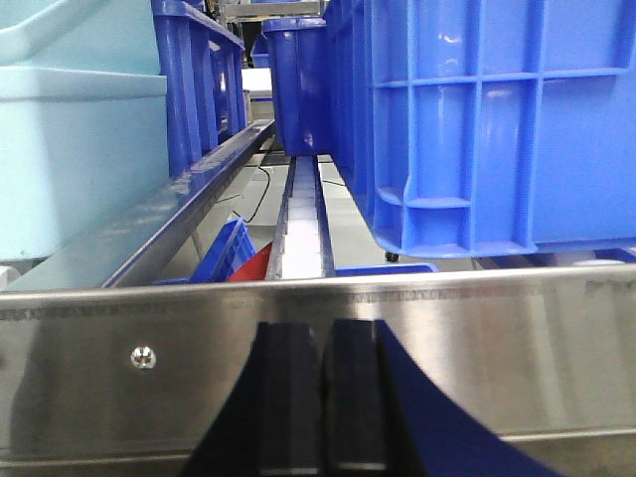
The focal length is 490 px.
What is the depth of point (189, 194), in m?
0.360
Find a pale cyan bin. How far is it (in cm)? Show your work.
Pixel: (84, 149)
Opposite edges: (83, 72), (83, 230)
Size in pixels = 230 - 72 = 158 px
Actual size ≈ 9.4 cm
Depth = focal length * actual size / size in pixels = 490 * 9.4 / 158 = 29.2 cm
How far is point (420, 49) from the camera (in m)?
0.219
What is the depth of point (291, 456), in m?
0.070
